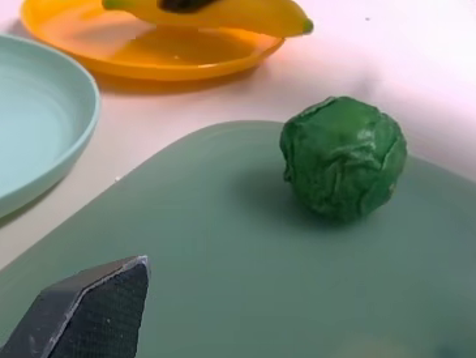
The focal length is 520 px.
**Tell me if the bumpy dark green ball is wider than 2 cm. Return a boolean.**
true

